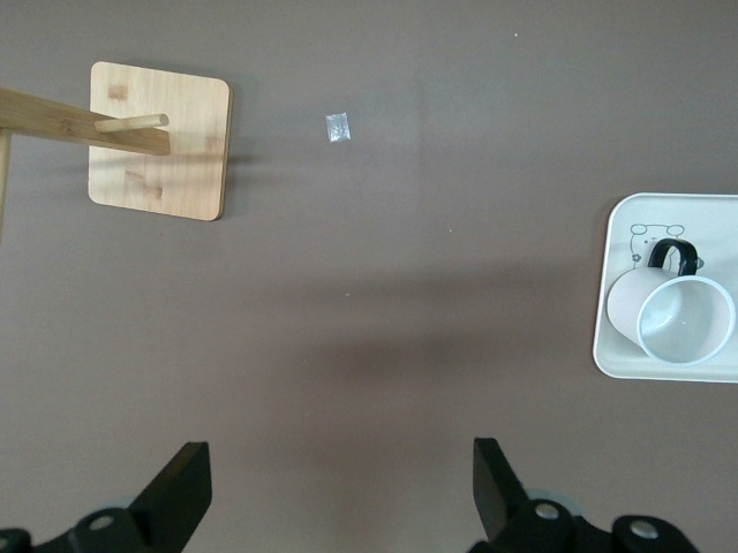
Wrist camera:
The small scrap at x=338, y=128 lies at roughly 50.7 cm from the camera.
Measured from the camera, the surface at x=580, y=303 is 52.9 cm away.
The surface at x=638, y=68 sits 47.7 cm from the camera.
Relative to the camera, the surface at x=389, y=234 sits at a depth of 52.7 cm.
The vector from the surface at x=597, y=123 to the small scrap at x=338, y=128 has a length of 28.8 cm.
